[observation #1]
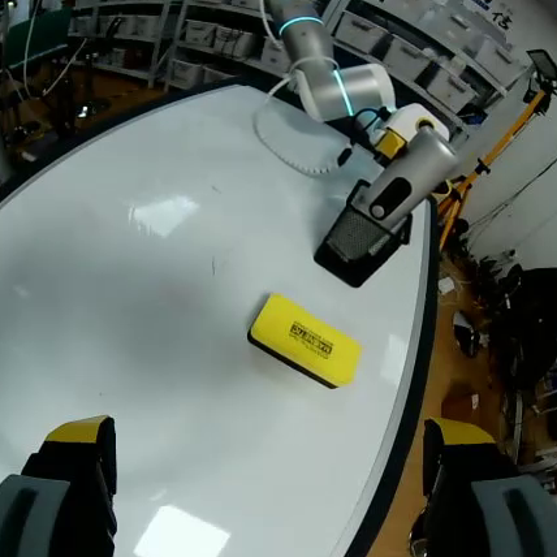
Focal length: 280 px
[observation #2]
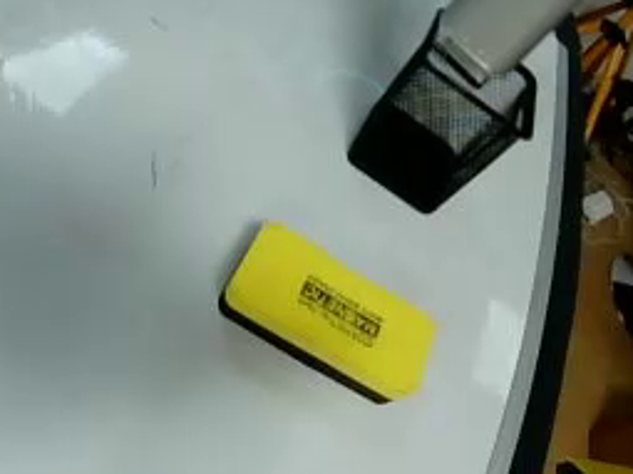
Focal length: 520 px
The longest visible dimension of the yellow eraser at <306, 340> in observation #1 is 11.7 cm.
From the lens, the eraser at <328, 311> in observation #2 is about 26.7 cm away.
